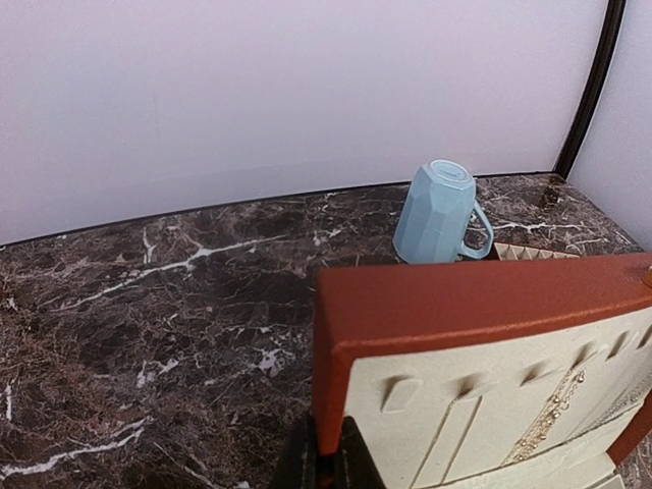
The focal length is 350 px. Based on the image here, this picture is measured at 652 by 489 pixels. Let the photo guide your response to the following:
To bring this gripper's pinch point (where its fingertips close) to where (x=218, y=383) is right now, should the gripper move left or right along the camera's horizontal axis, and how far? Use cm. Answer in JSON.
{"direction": "left", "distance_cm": 8.6}

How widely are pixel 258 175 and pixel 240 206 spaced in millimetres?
52

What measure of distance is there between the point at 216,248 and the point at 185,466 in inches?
9.69

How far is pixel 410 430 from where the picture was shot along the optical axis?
0.100 meters

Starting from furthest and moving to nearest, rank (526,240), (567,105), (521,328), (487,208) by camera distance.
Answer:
(567,105)
(487,208)
(526,240)
(521,328)

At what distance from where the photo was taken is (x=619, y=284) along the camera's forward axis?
77 millimetres

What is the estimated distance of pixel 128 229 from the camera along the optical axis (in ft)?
1.354

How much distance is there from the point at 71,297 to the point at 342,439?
1.212ft

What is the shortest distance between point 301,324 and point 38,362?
0.891ft

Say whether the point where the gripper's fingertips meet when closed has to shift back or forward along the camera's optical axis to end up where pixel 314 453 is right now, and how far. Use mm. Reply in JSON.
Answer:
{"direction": "back", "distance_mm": 20}

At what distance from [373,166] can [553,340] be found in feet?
1.569

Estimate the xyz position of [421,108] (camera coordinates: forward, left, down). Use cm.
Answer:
(49.3, -15.9, -21.1)

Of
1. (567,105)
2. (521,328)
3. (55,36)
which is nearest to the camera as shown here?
(521,328)

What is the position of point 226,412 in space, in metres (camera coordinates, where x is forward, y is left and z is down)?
(0.253, 0.073, 0.133)

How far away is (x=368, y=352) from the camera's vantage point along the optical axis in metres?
0.061

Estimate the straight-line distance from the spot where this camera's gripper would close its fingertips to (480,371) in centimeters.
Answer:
4.8

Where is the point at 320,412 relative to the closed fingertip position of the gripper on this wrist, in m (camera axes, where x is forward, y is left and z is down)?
(-0.018, 0.002, -0.016)

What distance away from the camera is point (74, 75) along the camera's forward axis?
1.008 feet

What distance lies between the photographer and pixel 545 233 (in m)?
0.472

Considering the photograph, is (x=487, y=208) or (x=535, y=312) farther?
(x=487, y=208)

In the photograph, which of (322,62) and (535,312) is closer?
(535,312)

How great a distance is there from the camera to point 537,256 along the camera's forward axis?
0.411 metres

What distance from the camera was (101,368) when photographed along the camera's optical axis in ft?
0.868

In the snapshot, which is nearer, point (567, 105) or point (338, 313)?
point (338, 313)

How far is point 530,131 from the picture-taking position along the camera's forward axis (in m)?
0.598

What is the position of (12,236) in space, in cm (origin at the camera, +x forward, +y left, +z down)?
(39.0, 46.2, -1.4)

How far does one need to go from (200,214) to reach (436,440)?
1.340 feet
